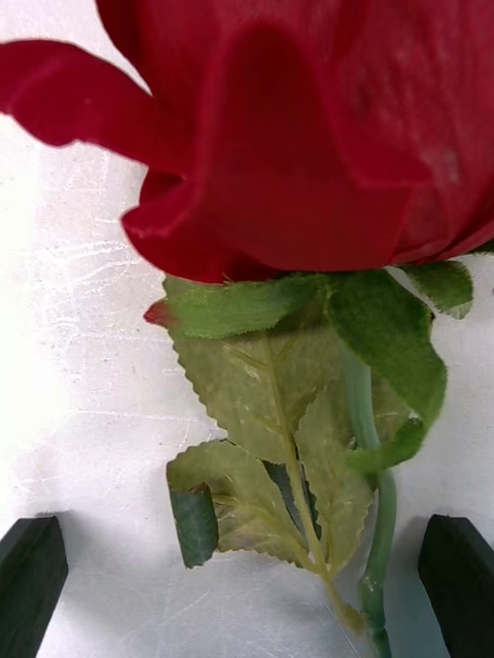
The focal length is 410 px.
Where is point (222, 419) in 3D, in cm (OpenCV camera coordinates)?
(-0.5, 2.1, 9.6)

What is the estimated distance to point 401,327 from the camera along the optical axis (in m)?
0.062

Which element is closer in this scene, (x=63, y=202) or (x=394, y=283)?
(x=394, y=283)

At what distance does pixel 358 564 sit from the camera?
103 millimetres

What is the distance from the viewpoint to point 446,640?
0.089 metres

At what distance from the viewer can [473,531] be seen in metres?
0.091

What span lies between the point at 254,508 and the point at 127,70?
104mm

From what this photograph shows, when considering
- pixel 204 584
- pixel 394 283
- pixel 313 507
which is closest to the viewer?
pixel 394 283

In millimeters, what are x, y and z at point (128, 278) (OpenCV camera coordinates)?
(-27, -12, 94)

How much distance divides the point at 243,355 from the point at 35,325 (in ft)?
0.164

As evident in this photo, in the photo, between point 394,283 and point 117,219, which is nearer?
point 394,283

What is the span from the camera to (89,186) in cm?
9.1

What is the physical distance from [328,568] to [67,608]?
7.3cm

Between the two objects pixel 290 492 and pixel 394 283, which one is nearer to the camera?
pixel 394 283

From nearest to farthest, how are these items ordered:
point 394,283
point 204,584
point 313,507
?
1. point 394,283
2. point 313,507
3. point 204,584

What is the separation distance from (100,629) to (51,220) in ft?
0.353

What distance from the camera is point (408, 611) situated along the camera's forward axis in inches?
4.20

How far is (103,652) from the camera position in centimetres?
10.8

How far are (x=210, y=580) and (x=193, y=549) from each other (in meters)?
0.020

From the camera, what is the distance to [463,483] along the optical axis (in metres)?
0.101

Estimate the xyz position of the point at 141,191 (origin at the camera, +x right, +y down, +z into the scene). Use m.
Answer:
(-0.022, -0.030, 0.087)

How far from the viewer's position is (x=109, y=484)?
102 mm

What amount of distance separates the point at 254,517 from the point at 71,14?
12.1 centimetres
